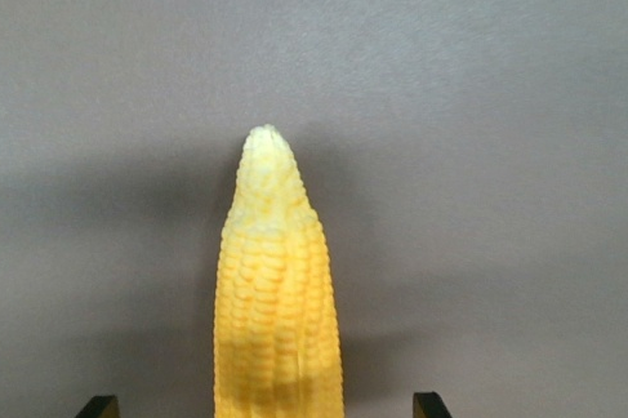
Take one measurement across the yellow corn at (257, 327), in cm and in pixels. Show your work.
True size ≈ 4.3 cm
Edge pixels: (214, 329), (337, 324)
Size in pixels = sqrt((337 - 214)^2 + (329 - 324)^2) = 123 px
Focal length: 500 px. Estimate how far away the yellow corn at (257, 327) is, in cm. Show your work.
Depth = focal length * true size / size in pixels = 500 * 4.3 / 123 = 17.5 cm
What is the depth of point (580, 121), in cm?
19.2
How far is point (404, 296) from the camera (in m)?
0.206
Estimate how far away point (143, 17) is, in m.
0.181
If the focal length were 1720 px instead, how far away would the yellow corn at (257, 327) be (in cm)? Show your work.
Depth = focal length * true size / size in pixels = 1720 * 4.3 / 123 = 60.1 cm
